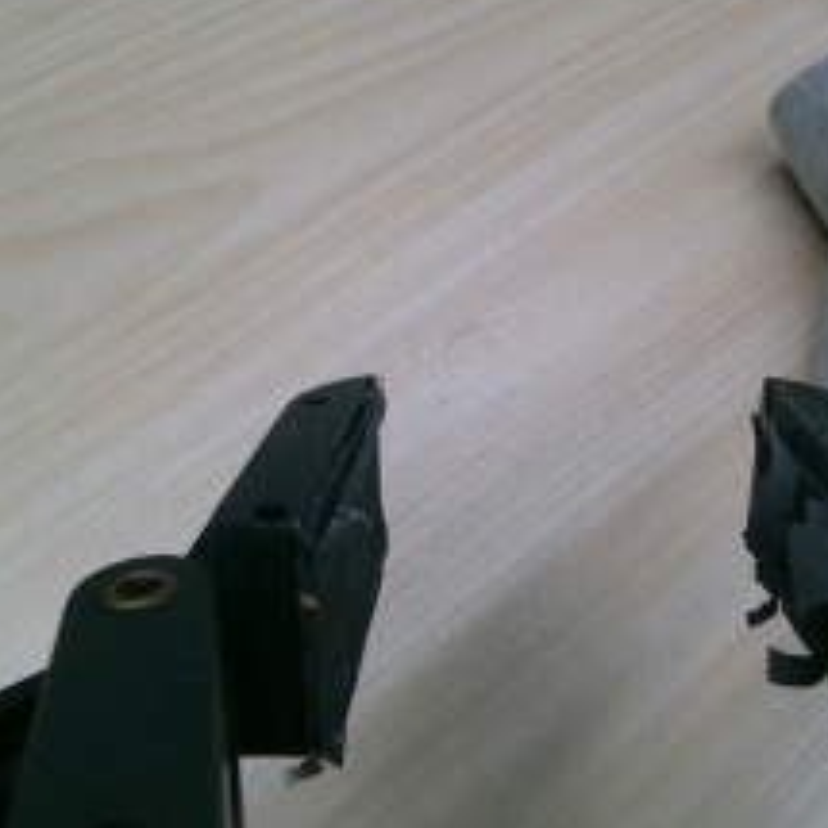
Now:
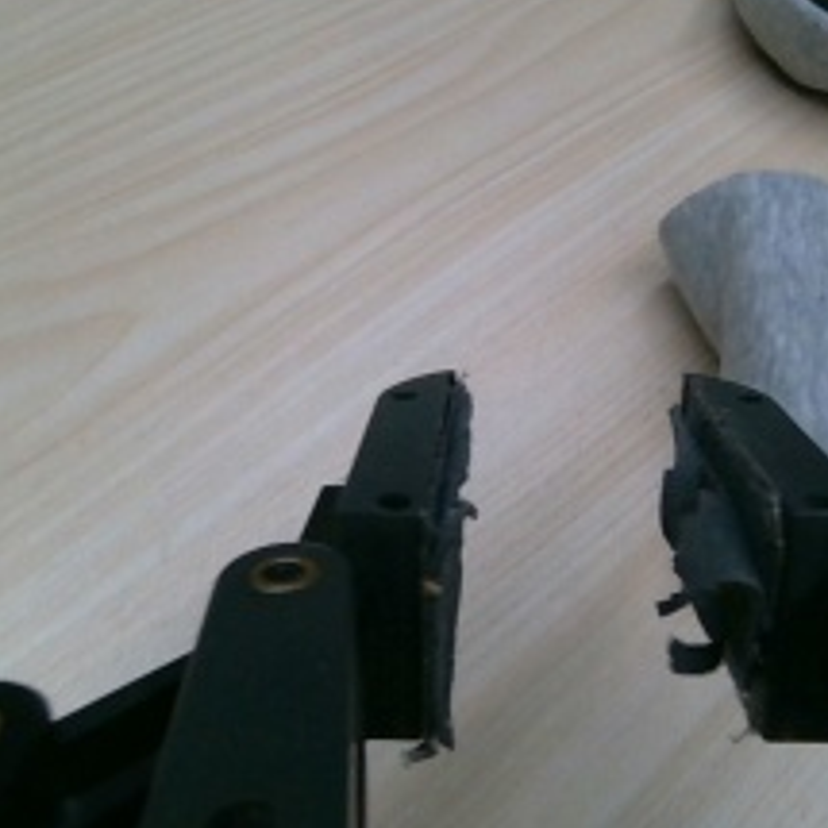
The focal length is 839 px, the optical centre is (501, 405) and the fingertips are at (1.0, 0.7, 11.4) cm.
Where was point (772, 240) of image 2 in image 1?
out of view
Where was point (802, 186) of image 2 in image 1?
out of view
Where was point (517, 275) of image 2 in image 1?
[627, 155]
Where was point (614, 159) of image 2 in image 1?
[717, 52]
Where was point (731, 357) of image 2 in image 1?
out of view
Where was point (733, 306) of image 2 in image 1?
out of view
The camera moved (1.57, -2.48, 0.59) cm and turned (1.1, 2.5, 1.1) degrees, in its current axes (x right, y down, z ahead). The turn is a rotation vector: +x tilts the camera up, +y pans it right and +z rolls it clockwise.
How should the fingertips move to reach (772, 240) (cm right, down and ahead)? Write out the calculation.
In image 1: out of view, so can't triangulate
Depth by eye ≈ 15.6 cm
Right of the camera = (x - centre x) * depth / focal length = (772 - 501) * 15.6 / 839 = 5.0 cm
Down from the camera = (y - centre y) * depth / focal length = (240 - 405) * 15.6 / 839 = -3.1 cm
Offset = (right, down, depth) - fingertips = (5.0, -3.1, 15.6) - (1.0, 0.7, 11.4) = (4.0, -3.8, 4.2) cm
If I closed now, would that point be between the fingertips? no
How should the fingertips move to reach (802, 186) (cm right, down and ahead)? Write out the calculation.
In image 1: out of view, so can't triangulate
Depth by eye ≈ 16.3 cm
Right of the camera = (x - centre x) * depth / focal length = (802 - 501) * 16.3 / 839 = 5.8 cm
Down from the camera = (y - centre y) * depth / focal length = (186 - 405) * 16.3 / 839 = -4.3 cm
Offset = (right, down, depth) - fingertips = (5.8, -4.3, 16.3) - (1.0, 0.7, 11.4) = (4.8, -5.0, 4.9) cm
If I closed now, would that point be between the fingertips? no
